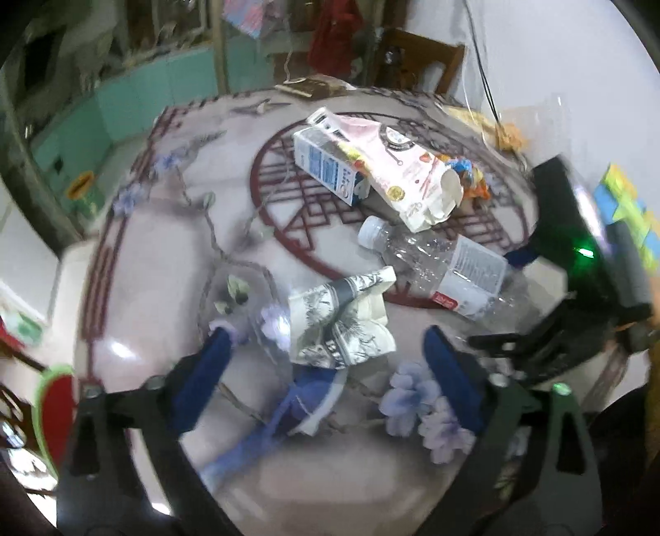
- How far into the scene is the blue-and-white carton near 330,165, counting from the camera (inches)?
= 10.9
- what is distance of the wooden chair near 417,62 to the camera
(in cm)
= 70.4
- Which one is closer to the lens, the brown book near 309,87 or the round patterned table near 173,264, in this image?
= round patterned table
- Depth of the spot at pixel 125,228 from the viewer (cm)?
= 25.4
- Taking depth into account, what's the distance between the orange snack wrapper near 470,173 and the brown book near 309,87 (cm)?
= 42.6
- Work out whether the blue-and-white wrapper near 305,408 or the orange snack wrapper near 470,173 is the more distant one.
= orange snack wrapper
